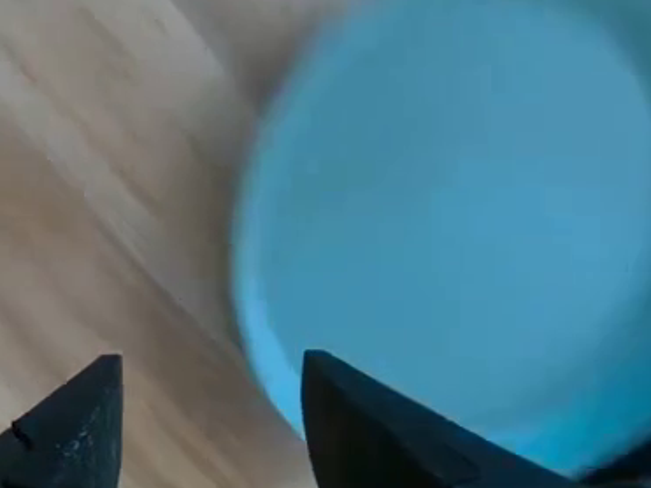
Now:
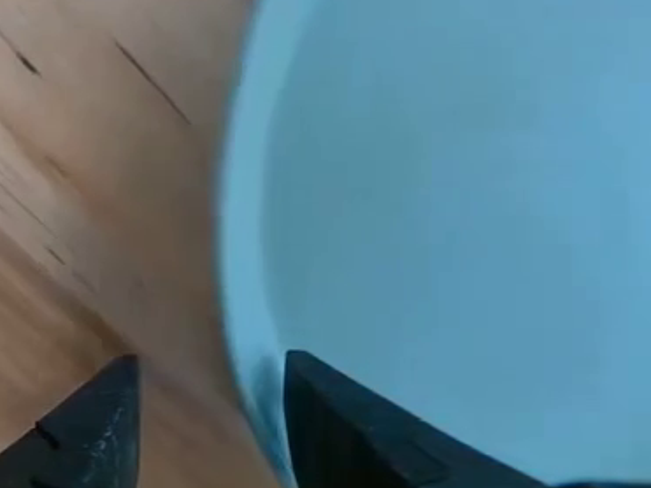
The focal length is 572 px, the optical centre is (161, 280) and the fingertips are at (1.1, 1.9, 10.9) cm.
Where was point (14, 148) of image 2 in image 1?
[118, 180]
